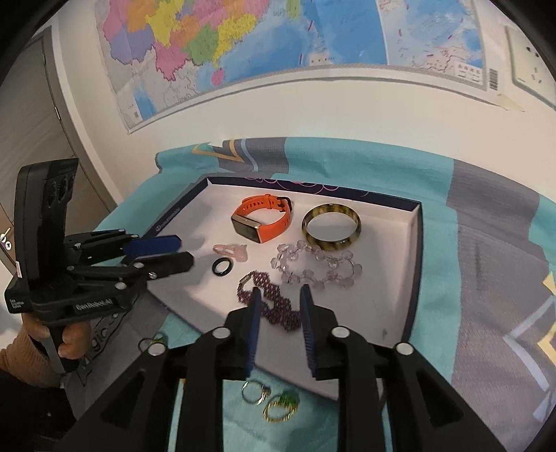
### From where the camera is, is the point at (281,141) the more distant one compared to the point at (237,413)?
Yes.

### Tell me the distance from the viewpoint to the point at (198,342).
About 6.8 cm.

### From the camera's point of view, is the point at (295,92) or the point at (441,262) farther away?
The point at (295,92).

